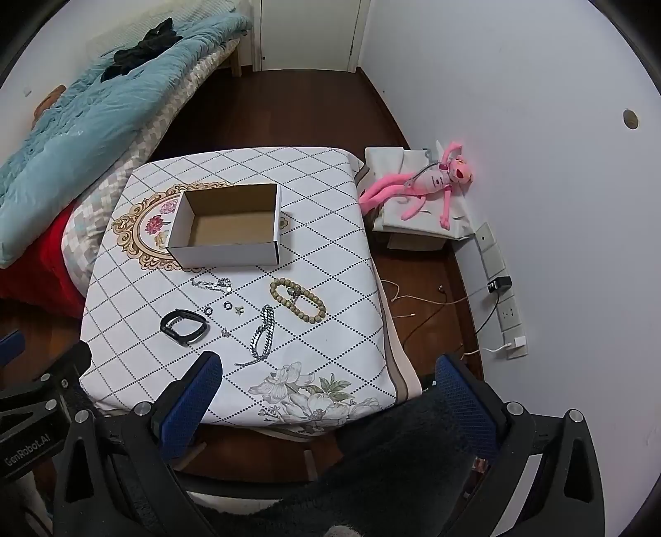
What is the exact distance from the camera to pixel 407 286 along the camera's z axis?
919 millimetres

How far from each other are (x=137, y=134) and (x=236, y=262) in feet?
2.00

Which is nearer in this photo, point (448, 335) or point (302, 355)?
point (302, 355)

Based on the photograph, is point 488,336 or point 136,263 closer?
point 136,263

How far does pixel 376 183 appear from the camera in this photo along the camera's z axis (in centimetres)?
82.7

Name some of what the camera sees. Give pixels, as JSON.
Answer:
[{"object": "silver chain", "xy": [262, 335]}]

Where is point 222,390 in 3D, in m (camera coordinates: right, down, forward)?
(-0.156, 0.161, 0.325)

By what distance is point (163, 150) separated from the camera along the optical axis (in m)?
1.11

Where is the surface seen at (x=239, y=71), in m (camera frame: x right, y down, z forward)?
(-0.763, -1.801, 1.534)

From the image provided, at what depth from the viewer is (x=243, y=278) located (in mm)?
400

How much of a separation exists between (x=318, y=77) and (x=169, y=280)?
2.14 metres

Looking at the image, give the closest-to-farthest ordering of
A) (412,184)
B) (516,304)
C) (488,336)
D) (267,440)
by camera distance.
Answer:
(516,304) → (267,440) → (488,336) → (412,184)

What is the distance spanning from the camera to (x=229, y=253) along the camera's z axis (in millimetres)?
367

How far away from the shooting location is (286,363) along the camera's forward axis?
1.166 ft

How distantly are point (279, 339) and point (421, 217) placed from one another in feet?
2.21

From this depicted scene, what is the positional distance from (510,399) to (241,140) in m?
1.65

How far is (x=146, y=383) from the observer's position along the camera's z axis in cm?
30.7

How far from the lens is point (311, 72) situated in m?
1.69
